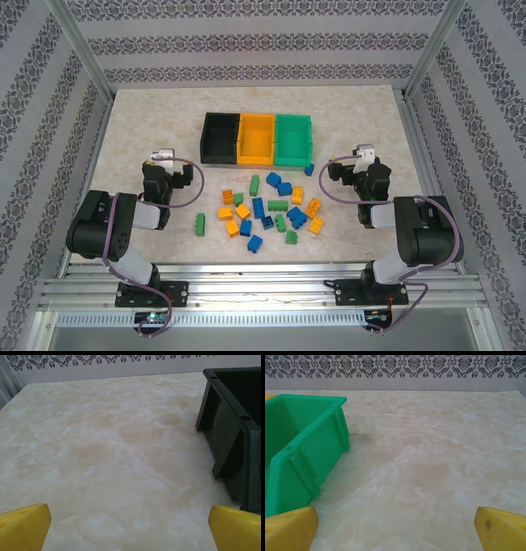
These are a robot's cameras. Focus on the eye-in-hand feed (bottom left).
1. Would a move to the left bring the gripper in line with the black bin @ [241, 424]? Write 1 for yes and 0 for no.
0
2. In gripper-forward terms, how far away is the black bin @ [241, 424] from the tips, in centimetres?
around 5.7 cm
